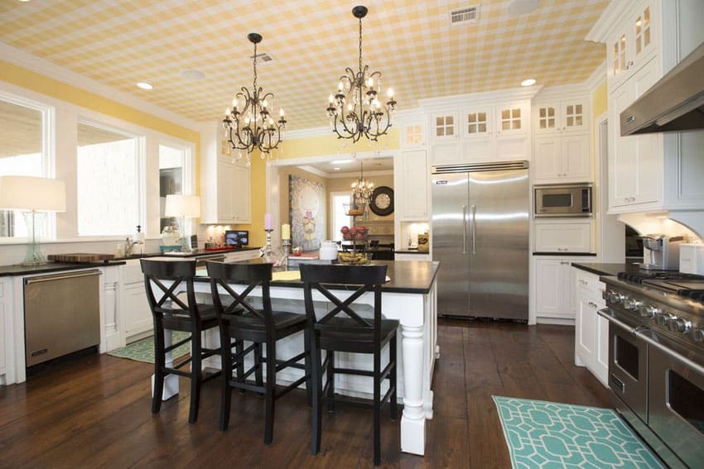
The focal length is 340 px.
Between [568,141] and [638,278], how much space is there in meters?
2.95

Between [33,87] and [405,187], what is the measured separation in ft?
14.0

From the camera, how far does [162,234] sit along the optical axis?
469cm

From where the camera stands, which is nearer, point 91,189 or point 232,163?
point 91,189

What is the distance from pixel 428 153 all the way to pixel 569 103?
5.87 ft

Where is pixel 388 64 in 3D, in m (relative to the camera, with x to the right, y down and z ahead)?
(0.37, -1.77, 3.56)

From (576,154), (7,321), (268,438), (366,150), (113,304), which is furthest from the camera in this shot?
(366,150)

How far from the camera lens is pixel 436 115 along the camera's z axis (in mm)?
4676

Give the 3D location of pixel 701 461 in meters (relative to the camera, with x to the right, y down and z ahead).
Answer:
(1.36, 0.88, 1.33)

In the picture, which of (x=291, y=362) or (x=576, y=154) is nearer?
(x=291, y=362)

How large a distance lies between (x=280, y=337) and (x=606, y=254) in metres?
3.93

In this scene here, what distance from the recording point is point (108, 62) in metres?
3.45

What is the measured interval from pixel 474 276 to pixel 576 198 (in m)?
1.56

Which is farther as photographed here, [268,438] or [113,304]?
[113,304]

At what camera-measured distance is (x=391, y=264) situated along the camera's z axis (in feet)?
9.94

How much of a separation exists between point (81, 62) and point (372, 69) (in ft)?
9.69

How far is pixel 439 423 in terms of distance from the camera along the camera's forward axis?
6.84 ft

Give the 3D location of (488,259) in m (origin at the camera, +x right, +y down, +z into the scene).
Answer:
(1.75, 0.32, 4.40)

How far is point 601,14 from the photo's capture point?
273 centimetres

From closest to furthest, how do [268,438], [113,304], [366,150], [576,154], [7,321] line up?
[268,438] → [7,321] → [113,304] → [576,154] → [366,150]

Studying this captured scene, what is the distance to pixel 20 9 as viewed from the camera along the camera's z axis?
2.63 metres

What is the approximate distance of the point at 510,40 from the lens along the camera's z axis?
3135 millimetres

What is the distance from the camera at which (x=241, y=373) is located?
2.26 meters
